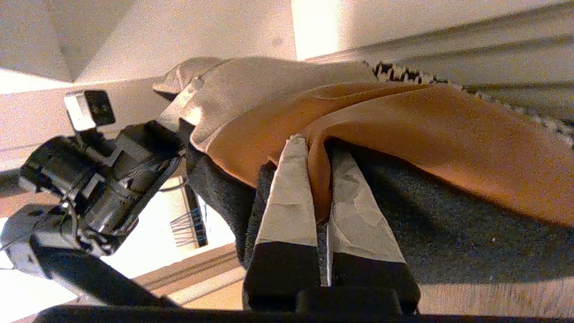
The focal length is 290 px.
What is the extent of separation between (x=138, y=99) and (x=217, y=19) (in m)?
0.22

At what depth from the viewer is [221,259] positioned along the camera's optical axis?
1628mm

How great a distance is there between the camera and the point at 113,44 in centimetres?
50.4

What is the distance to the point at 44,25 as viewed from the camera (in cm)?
45.1

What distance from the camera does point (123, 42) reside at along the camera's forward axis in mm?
510

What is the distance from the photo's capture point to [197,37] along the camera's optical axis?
56.5 centimetres

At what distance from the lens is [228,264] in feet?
5.34

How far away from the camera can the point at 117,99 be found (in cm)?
53.6

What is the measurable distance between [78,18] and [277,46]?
0.37 metres

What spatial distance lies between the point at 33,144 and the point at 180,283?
1.18 meters

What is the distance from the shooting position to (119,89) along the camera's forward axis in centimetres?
53.3

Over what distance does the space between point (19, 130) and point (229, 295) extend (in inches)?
53.29

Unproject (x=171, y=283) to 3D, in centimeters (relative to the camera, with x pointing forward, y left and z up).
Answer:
(145.5, 58.7, -61.1)

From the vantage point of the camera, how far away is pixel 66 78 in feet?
1.61

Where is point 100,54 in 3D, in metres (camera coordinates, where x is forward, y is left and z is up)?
(0.500, 0.328, 0.188)

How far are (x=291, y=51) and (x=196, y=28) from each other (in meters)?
0.21

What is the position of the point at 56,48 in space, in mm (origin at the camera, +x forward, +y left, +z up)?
(467, 377, 187)
